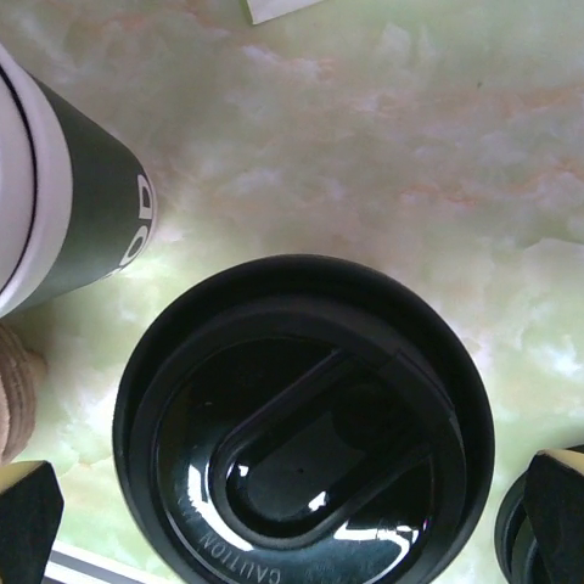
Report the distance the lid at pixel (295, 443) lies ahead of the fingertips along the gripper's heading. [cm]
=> roughly 0.5 cm
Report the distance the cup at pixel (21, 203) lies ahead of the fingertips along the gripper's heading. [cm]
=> roughly 3.4 cm
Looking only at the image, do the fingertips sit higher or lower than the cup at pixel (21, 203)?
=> lower
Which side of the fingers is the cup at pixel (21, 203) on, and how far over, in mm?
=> 60 mm to the left
